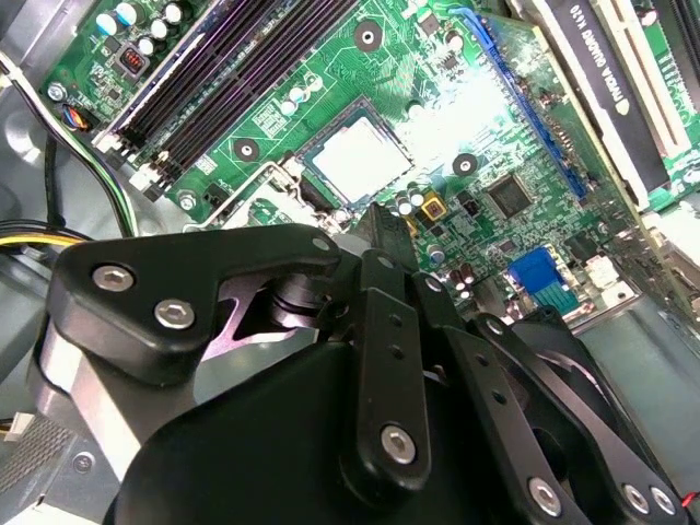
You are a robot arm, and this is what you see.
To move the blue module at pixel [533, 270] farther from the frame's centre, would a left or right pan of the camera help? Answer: Left
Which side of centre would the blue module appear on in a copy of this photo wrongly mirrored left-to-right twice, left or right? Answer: Right
